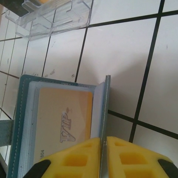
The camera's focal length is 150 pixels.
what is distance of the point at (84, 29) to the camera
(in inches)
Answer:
8.0 inches
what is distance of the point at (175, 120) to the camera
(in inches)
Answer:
4.3 inches
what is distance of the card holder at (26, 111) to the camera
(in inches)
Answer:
4.2 inches
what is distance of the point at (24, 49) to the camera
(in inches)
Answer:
14.1 inches
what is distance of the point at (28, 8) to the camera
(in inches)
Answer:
9.9 inches
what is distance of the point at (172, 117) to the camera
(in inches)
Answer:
4.3 inches
